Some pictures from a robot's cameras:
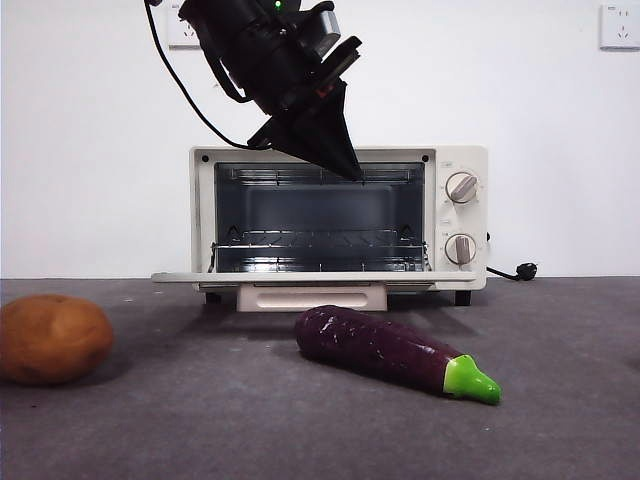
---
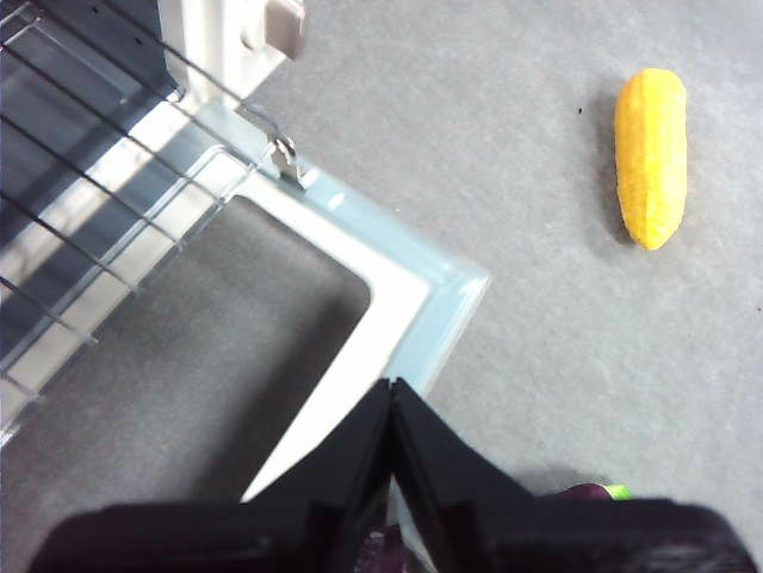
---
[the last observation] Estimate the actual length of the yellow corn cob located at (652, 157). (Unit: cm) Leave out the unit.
12.9

